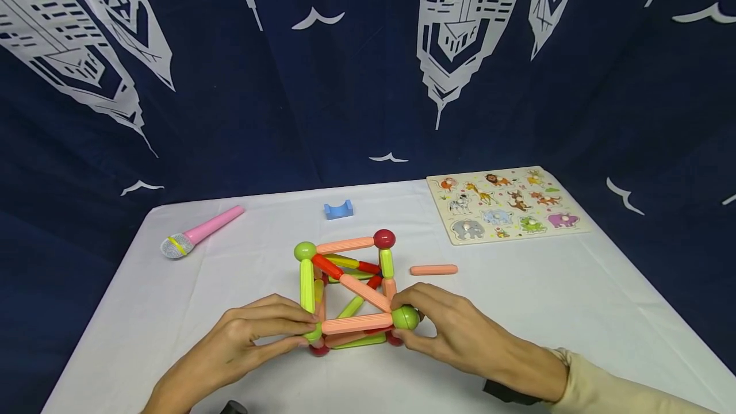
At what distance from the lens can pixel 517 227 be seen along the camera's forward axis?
0.580m

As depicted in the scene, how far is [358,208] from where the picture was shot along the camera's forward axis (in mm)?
634

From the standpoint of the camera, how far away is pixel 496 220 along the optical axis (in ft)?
1.952

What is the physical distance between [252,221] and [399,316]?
1.401 feet

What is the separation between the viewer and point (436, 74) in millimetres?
467

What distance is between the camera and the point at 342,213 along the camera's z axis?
61.5cm

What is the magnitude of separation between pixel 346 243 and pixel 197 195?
453 mm

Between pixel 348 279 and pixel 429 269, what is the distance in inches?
7.91

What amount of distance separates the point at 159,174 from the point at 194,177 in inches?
2.72

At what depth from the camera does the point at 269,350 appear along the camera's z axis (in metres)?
0.283

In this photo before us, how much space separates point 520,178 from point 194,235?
2.503ft

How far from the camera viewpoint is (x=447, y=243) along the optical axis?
0.558 meters

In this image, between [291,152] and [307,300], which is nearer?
[307,300]

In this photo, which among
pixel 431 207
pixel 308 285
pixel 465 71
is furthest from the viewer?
pixel 431 207

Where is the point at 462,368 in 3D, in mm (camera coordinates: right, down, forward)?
(102, 179, 275)

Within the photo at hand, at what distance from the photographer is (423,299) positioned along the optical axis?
297 mm

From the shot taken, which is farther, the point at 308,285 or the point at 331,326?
the point at 308,285

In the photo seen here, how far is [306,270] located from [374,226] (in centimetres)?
25.1

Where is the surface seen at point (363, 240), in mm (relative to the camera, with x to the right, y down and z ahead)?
(4, 54, 412)

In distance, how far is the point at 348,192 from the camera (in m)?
0.686

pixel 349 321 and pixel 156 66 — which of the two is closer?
pixel 349 321

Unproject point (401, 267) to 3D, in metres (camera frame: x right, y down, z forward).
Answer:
(0.079, 0.128, 0.531)

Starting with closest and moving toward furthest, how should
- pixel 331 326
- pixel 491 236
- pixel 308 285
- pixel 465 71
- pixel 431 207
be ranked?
pixel 331 326, pixel 308 285, pixel 465 71, pixel 491 236, pixel 431 207
